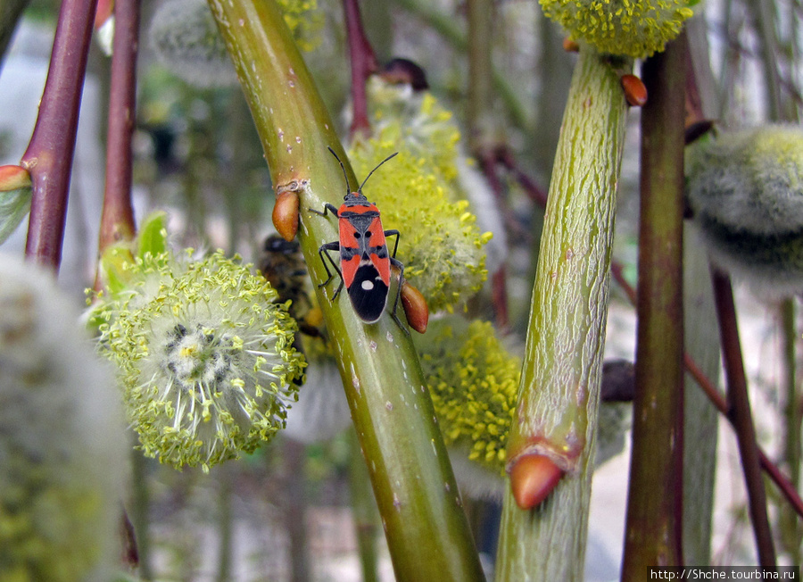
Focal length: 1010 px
Operator: Estimate depth: the bee. A rough figure will do. Spell it out.
Robot: eleven centimetres
